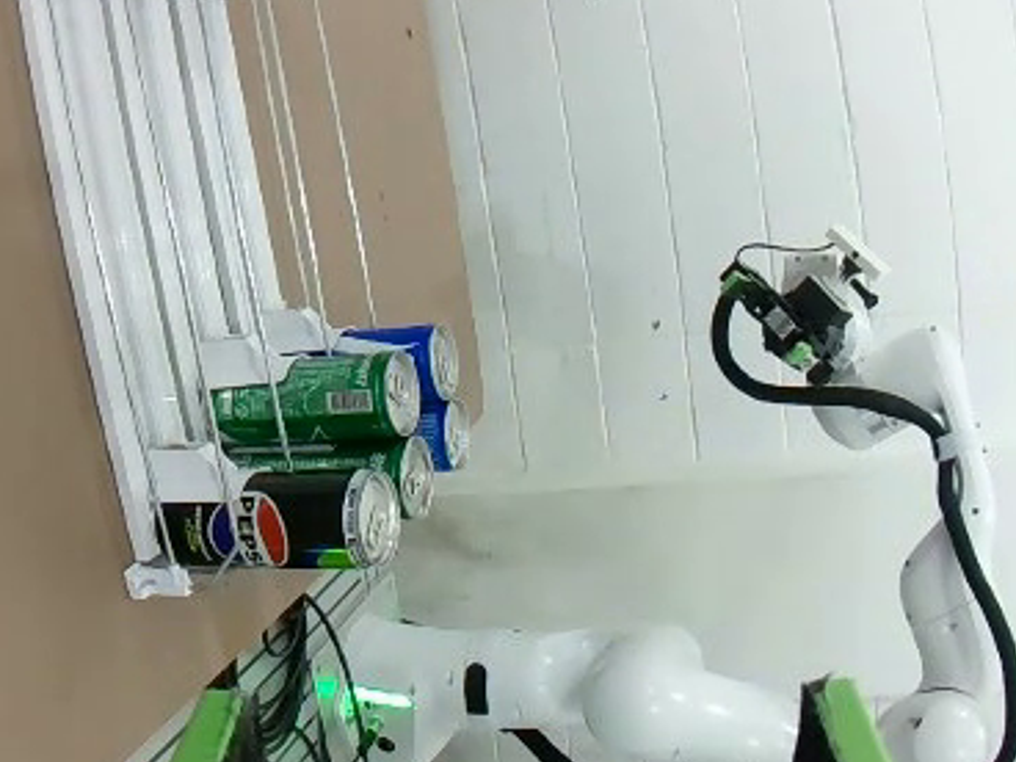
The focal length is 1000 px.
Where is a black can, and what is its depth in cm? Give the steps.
Location: (302, 520)
Opposite edges: (161, 519), (398, 519)
Apparent size = 398 - 161 = 237 px
True size ≈ 13.8 cm
Depth = focal length * true size / apparent size = 1000 * 13.8 / 237 = 58.2 cm
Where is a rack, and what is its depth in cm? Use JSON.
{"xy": [136, 67], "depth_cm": 58.2}
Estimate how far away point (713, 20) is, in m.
1.766
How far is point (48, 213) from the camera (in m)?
0.521
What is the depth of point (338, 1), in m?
0.872
